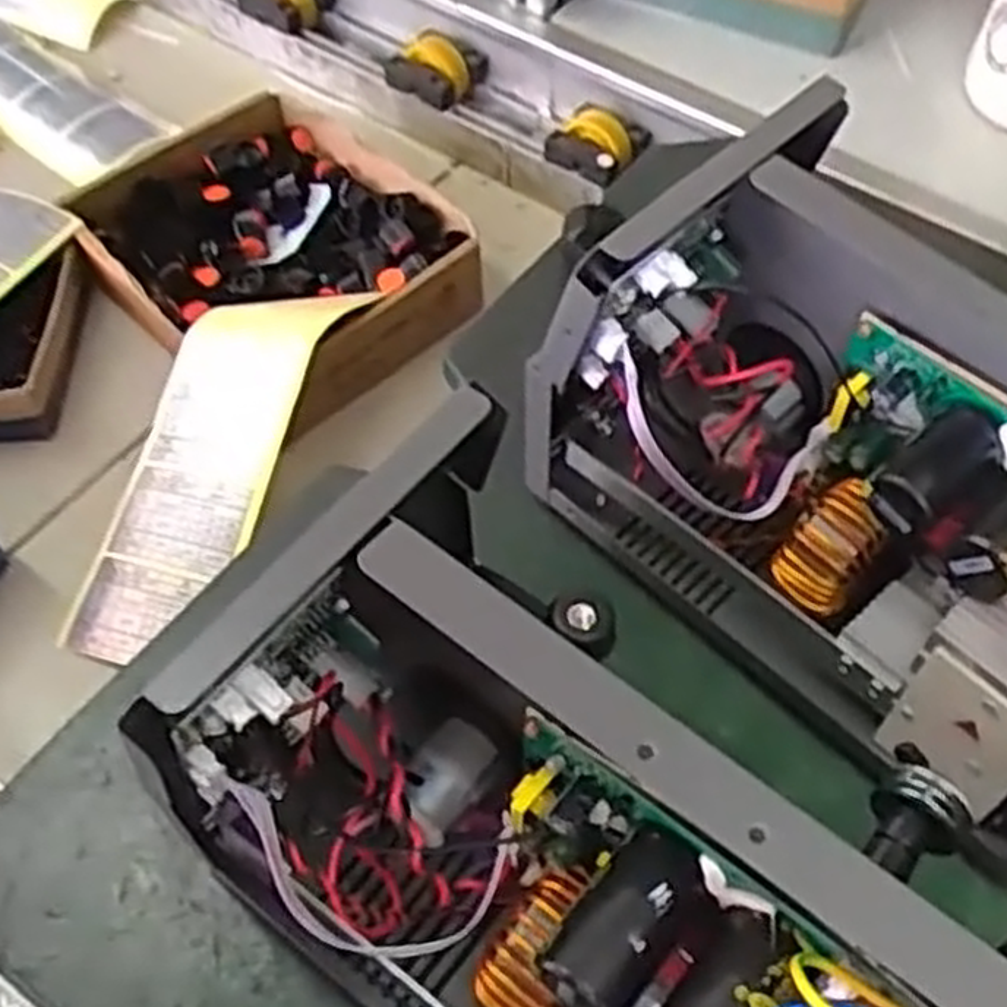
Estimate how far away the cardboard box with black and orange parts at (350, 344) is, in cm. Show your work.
Edge pixels: (156, 340), (404, 168)
Real size ≈ 18.5 cm
Size in the image = √((404 - 156)² + (340 - 168)²) = 302 px
Focal length ≈ 1130 px
Distance from the camera = focal length × real size / size in the image = 1130 × 18.5 / 302 = 69.2 cm
